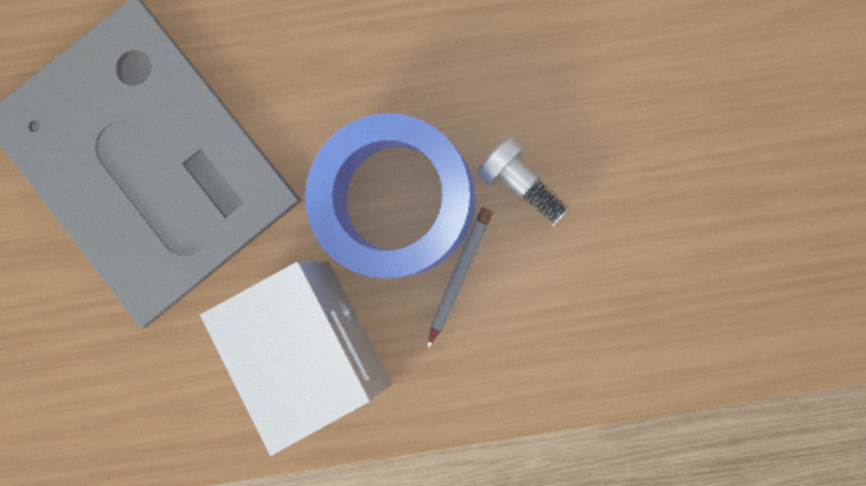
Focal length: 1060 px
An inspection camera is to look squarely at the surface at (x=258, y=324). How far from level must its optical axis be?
90°.
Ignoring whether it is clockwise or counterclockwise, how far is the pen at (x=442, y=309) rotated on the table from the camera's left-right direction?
67°.
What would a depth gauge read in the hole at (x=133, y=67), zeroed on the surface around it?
9 mm.
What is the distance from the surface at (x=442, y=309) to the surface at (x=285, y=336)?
122 mm.
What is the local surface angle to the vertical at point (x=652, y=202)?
90°.
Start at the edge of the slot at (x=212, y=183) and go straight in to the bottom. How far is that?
6 mm.
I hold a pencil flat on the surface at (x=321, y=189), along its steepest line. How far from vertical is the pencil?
90°.
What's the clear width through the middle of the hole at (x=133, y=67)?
27 mm.
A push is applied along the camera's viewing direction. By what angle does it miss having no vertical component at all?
83°.
